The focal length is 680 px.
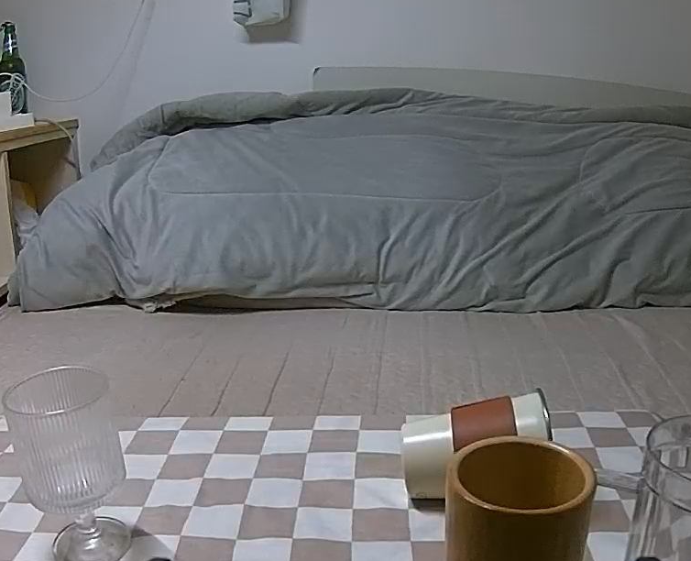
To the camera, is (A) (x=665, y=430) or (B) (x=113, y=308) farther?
(B) (x=113, y=308)

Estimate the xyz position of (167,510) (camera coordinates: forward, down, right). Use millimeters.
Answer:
(470, 164, -134)

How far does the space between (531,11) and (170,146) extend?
82.2 cm

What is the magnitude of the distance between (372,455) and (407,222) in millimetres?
673

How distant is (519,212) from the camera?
1.188 meters

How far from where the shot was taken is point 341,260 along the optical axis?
1141mm

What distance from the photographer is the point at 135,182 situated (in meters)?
1.196

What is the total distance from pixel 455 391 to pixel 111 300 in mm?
672

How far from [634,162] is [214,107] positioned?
0.855 meters

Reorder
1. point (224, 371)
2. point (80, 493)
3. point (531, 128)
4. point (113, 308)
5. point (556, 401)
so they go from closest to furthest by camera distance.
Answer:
point (80, 493) < point (556, 401) < point (224, 371) < point (113, 308) < point (531, 128)

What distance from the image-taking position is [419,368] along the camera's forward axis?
90.7 cm

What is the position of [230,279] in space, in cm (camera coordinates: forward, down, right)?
(112.6, -0.5, -19.0)

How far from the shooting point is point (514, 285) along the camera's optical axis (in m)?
1.138

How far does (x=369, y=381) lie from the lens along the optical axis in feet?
2.875

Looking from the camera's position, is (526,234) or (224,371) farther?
(526,234)

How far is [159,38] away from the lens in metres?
1.449

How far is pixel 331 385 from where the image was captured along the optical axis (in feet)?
2.831

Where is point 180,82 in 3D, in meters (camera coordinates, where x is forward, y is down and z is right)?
(1.476, -0.455, -0.373)

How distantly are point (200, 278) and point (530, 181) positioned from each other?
61.9 cm

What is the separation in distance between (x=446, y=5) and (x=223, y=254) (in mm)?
758

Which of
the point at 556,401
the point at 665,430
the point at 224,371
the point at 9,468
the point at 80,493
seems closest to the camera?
the point at 665,430

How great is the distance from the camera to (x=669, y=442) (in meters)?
0.314

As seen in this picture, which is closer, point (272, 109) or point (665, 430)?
point (665, 430)
